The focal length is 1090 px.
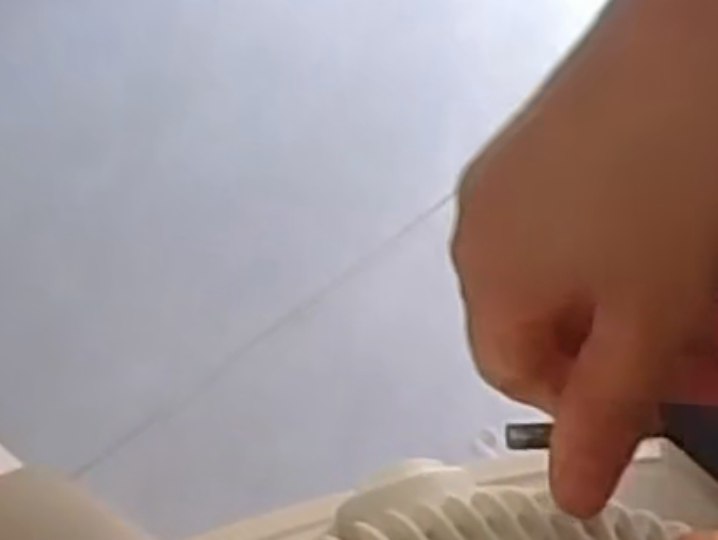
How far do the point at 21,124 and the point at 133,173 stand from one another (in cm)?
17.6

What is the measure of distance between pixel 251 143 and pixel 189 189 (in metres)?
0.10

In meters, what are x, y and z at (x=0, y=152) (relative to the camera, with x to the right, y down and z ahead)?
(-0.453, -0.149, 1.348)

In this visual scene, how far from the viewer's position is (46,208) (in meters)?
1.28

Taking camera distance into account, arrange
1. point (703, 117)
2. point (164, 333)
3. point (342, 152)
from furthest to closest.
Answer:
point (342, 152) → point (164, 333) → point (703, 117)

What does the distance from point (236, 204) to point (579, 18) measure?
1.689 ft

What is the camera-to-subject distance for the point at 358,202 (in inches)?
53.21

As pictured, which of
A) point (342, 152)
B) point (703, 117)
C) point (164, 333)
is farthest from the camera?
point (342, 152)

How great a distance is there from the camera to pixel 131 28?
4.641 feet

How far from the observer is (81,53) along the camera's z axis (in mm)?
1406

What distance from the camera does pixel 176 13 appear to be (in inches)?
56.00

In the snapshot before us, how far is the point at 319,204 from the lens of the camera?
1348mm

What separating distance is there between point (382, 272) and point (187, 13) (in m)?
0.47

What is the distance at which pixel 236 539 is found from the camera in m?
0.38

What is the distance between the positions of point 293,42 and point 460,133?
0.828 feet

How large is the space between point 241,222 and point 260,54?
0.24 meters

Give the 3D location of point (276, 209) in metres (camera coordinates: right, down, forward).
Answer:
(-0.103, -0.075, 1.342)

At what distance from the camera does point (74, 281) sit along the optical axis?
4.030ft

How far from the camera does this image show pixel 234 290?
4.182 feet

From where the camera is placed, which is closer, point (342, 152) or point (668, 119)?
point (668, 119)

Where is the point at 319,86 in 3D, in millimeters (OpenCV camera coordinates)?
(-51, -239, 1395)

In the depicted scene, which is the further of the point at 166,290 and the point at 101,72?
the point at 101,72
